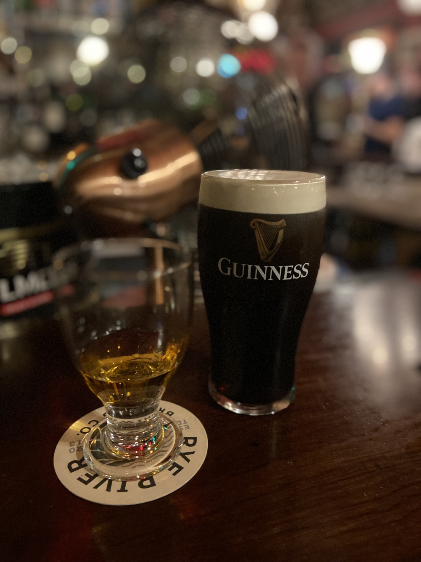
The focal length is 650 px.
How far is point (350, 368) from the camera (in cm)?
52.3
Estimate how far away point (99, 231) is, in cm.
56.3
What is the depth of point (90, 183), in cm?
53.1
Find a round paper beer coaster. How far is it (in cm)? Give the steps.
Position in the image: (130, 489)
Edges: (56, 472), (206, 452)
Span in pixels = √((206 - 56)² + (472 - 452)²) = 151 px
Physical span ≈ 9.1 cm
Depth = focal length × physical span / span in pixels = 650 × 9.1 / 151 = 39.2 cm
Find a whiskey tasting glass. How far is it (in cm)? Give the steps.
Position in the image: (127, 344)
Edges: (122, 238), (134, 478)
Span in pixels = √((134 - 122)² + (478 - 238)²) = 240 px
Physical span ≈ 15.9 cm
Depth = focal length × physical span / span in pixels = 650 × 15.9 / 240 = 43.1 cm
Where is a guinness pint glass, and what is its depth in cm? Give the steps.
Position in the image: (257, 279)
Edges: (250, 414), (264, 171)
Span in pixels = √((264 - 250)² + (414 - 171)²) = 243 px
Physical span ≈ 15.4 cm
Depth = focal length × physical span / span in pixels = 650 × 15.4 / 243 = 41.2 cm
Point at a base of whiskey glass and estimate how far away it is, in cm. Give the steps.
Position in the image: (132, 465)
Edges: (86, 460), (182, 445)
Span in pixels = √((182 - 86)² + (460 - 445)²) = 97 px
Physical span ≈ 5.9 cm
Depth = focal length × physical span / span in pixels = 650 × 5.9 / 97 = 39.5 cm
